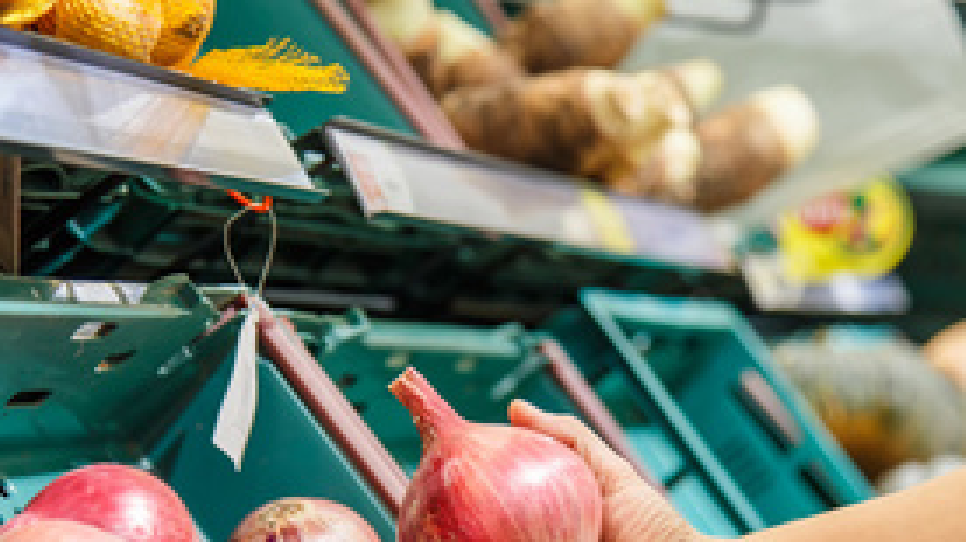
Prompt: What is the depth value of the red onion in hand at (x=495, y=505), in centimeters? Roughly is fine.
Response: Estimated at 96 cm.

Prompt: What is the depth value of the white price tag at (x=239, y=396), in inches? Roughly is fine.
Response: 41 in, roughly.

